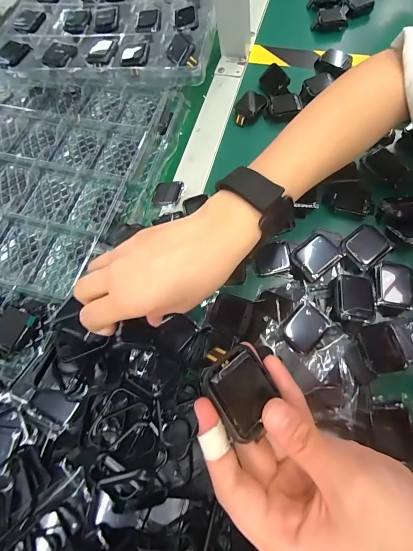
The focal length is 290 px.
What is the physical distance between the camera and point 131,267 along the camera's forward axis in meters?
0.209

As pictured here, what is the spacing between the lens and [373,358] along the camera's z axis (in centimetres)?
25.2

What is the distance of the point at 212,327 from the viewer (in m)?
0.290

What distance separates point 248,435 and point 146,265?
4.63 inches

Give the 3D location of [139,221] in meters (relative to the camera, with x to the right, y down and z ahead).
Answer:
(-0.075, -0.069, 0.353)

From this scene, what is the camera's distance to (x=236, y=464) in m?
0.171

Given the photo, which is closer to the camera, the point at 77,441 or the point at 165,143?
the point at 77,441

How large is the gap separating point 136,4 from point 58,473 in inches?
21.88

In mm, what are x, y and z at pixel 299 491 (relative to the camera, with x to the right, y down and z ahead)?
(54, 115, 177)

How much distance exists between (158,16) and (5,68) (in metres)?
0.219

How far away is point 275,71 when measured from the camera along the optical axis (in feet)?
1.131

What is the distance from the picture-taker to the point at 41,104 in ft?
1.298

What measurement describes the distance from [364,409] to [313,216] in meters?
0.185

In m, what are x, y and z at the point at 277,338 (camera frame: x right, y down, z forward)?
(0.067, 0.053, 0.268)

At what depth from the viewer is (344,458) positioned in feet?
0.517

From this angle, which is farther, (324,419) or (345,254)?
(345,254)

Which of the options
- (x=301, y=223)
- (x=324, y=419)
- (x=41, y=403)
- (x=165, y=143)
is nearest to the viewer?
(x=324, y=419)

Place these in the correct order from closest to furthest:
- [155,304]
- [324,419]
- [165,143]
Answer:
[155,304], [324,419], [165,143]

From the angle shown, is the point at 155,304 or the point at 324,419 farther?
the point at 324,419

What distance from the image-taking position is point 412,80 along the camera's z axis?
0.183 meters

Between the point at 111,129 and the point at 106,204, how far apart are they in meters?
0.109

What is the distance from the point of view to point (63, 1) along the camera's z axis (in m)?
0.415

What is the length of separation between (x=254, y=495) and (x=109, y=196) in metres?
0.299
